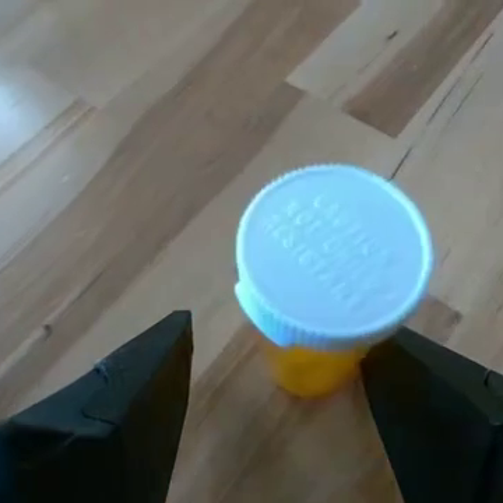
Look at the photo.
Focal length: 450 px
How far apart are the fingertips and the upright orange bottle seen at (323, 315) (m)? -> 0.053
